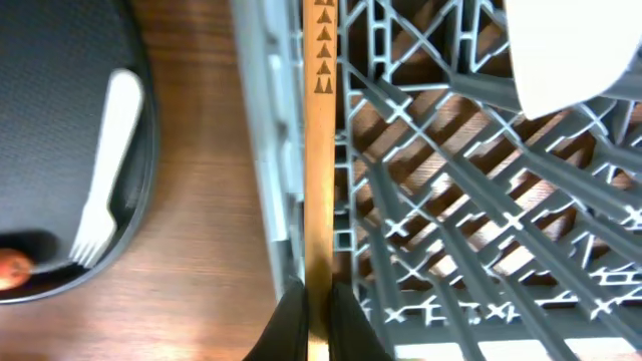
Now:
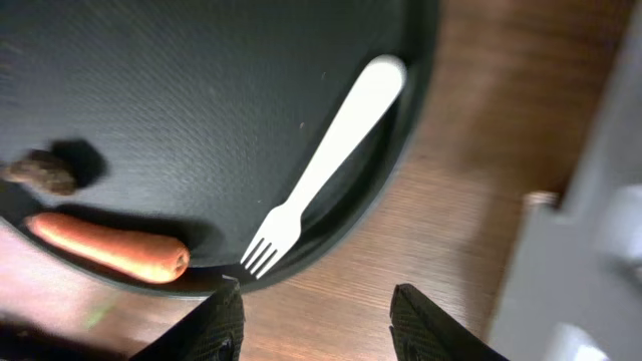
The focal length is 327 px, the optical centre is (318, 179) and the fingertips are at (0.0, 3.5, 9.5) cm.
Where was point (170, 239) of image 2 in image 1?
[3, 250]
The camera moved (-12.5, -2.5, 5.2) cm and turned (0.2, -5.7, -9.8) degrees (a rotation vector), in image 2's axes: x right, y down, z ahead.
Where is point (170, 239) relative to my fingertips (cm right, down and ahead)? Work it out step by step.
Same point in image 1: (3, 250)
Lens distortion: small
Without the rotation = (3, 250) rotated by (-0.2, 5.7, 9.8) degrees = (54, 198)
Parallax in x = 54 − 170 = -116 px
Pixels from centre = 54 − 318 = -264 px
Depth = (focal length × move right − pixels from centre × move ahead) ÷ parallax = (327 × (-12.5) − (-264) × 5.2) ÷ (-116) = (-4087.5 − (-1372.8)) ÷ (-116) = -2714.7 ÷ (-116) = 23.4 cm
Right of the camera = (x − centre x) × depth ÷ focal length = (170 − 318) × 23.4 ÷ 327 = -10.6 cm
Down from the camera = (y − centre y) × depth ÷ focal length = (239 − 179) × 23.4 ÷ 327 = 4.3 cm
Offset = (right, down, depth) − fingertips = (-10.6, 4.3, 23.4) − (0.0, 3.5, 9.5) = (-10.6, 0.8, 13.9) cm
Between the fingers? no
